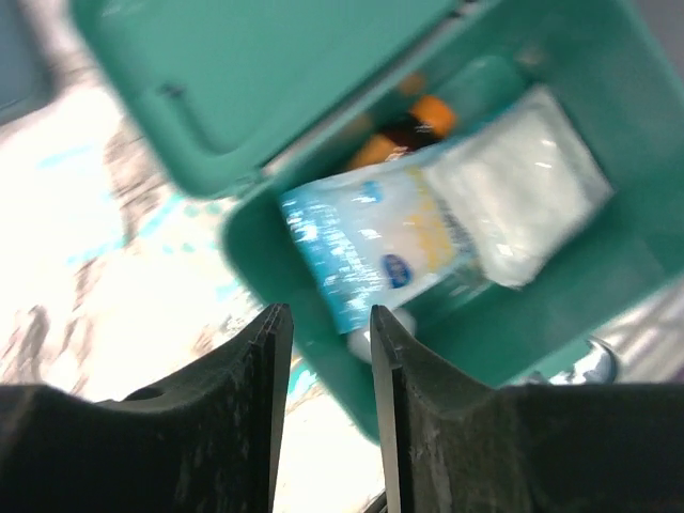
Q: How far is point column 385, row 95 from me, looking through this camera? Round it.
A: 20 cm
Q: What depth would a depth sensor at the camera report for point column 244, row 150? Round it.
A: 22 cm
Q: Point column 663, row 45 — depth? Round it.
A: 26 cm
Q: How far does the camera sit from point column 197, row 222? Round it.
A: 34 cm
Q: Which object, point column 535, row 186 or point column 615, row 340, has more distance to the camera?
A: point column 615, row 340
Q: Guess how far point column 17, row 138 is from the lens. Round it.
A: 34 cm
